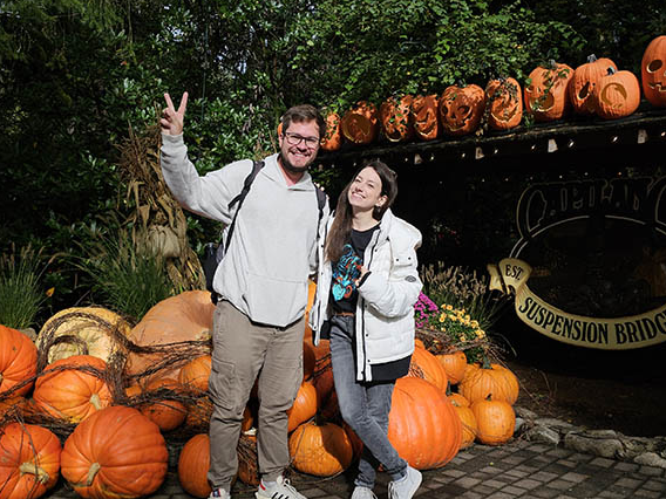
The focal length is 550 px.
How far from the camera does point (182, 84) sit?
313 inches

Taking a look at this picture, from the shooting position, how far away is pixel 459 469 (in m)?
3.63

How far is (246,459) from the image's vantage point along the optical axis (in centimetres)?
314

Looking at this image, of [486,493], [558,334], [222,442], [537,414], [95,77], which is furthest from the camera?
[95,77]

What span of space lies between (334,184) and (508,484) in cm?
563

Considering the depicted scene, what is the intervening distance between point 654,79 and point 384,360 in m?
3.69

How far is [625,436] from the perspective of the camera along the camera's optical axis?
4102mm

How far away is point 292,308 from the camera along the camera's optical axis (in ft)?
8.86

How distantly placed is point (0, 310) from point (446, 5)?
5944 millimetres

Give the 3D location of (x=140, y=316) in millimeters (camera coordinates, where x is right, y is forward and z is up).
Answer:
(-1696, 4695, -593)

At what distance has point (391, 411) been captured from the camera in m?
3.40

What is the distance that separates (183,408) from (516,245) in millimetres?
4250

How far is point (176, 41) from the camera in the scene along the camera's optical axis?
7.79m

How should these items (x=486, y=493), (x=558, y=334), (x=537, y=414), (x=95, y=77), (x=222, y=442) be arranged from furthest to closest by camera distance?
(x=95, y=77) > (x=558, y=334) > (x=537, y=414) > (x=486, y=493) > (x=222, y=442)

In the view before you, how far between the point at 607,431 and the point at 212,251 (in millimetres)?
3214

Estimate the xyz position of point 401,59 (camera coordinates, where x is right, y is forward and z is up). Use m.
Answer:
(0.75, 6.12, 2.10)

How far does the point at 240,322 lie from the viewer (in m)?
2.62

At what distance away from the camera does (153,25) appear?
801 centimetres

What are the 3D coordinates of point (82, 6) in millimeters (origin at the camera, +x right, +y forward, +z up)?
(-2348, 4988, 2279)

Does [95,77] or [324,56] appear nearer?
[95,77]

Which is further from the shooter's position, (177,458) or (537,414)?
(537,414)

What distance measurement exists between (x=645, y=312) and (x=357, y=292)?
3878mm
